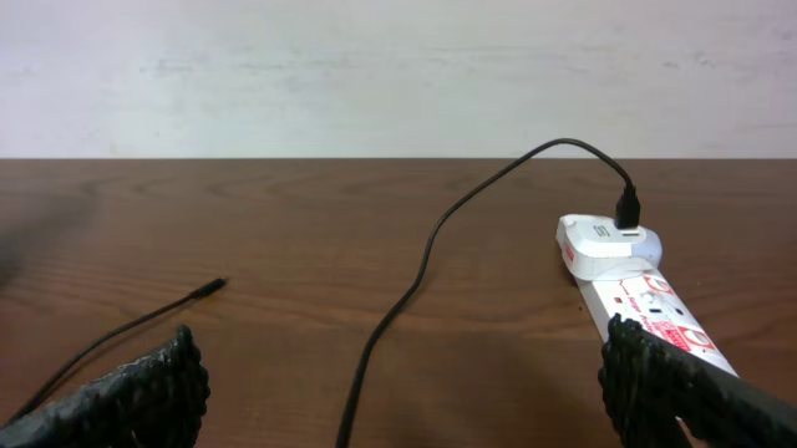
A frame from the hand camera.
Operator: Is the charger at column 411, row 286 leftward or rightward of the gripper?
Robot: My answer: right.
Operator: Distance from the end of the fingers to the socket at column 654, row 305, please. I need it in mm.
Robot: About 280mm from the socket at column 654, row 305.
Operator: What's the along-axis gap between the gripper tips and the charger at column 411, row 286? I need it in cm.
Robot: About 23.7cm, forward only.
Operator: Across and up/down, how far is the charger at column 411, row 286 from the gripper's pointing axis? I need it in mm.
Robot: The gripper should go 13mm to the right and 134mm down.
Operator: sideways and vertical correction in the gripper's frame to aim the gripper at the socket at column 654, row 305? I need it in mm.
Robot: The alignment correction needed for the socket at column 654, row 305 in the tool frame is 191mm to the right and 108mm down.
